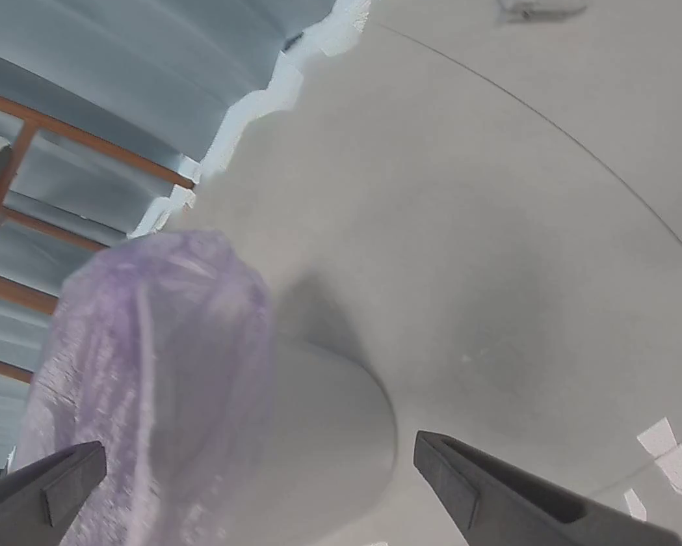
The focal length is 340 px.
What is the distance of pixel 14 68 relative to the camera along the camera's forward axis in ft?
1.32

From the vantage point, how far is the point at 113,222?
78.4 cm

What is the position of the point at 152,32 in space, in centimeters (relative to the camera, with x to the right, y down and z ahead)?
(-31.6, -44.4, 46.7)

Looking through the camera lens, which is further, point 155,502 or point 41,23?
point 41,23

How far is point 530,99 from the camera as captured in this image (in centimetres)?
31.5

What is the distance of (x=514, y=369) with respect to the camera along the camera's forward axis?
0.843ft

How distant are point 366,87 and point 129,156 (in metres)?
0.51

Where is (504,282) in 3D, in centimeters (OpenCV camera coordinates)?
(14.1, 0.7, 28.5)

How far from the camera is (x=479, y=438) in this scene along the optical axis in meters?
0.25

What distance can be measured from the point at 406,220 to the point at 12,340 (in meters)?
1.32

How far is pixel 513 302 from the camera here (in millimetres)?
275

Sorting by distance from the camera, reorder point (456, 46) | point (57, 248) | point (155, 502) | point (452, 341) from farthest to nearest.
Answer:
point (57, 248) → point (456, 46) → point (452, 341) → point (155, 502)

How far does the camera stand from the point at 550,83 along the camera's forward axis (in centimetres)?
30.5

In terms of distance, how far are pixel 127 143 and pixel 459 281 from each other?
2.506 ft

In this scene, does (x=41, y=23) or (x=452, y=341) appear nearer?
(x=452, y=341)

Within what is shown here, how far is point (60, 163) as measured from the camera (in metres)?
0.61

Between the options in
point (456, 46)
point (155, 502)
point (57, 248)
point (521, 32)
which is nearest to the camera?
point (155, 502)

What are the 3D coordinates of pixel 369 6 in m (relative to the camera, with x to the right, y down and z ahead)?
(0.076, -0.493, 0.544)

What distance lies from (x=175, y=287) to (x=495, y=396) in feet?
0.82

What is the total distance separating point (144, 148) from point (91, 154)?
0.470ft

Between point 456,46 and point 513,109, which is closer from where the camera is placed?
point 513,109

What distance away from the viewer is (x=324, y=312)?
38.8 cm

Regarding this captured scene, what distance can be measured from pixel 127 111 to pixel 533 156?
2.196 ft
